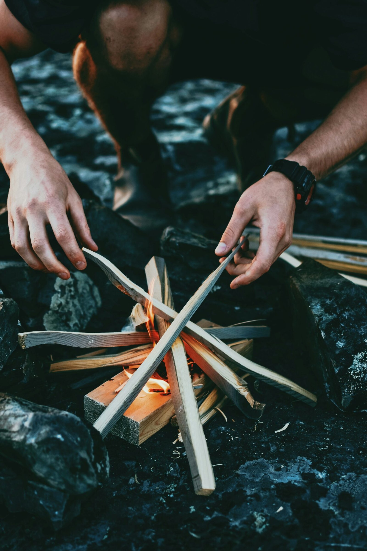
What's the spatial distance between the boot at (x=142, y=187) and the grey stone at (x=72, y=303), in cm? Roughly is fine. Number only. 32
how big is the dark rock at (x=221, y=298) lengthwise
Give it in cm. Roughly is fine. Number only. 18
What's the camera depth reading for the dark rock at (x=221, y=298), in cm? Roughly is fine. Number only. 72
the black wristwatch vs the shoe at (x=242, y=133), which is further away shoe
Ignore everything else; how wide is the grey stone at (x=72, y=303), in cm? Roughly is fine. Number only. 9
